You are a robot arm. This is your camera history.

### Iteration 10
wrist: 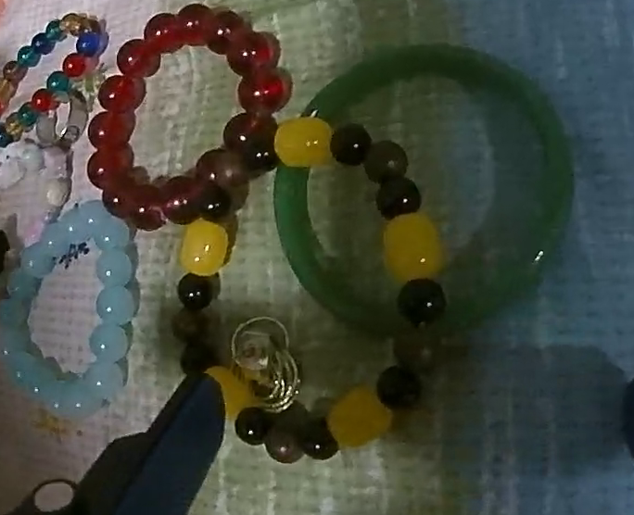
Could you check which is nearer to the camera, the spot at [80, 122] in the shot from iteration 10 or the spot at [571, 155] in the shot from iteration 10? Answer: I'd say the spot at [571, 155] in the shot from iteration 10.
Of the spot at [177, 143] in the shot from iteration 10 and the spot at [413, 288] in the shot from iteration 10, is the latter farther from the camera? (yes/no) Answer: No.

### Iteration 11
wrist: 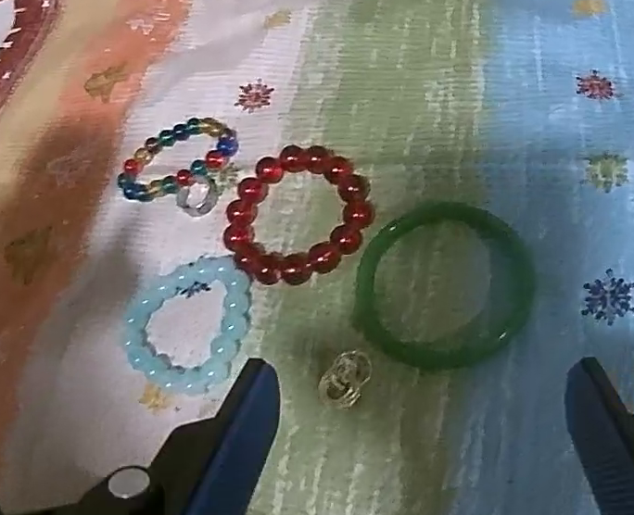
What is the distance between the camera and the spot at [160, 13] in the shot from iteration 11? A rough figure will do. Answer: Close to 40cm.
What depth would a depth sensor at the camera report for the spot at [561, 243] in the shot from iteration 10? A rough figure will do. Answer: It's 12cm away.
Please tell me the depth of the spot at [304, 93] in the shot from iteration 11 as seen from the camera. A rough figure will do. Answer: Depth: 31cm.
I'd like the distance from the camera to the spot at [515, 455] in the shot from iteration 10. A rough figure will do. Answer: It's about 11cm away.
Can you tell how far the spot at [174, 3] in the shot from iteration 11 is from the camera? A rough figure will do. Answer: Close to 40cm.
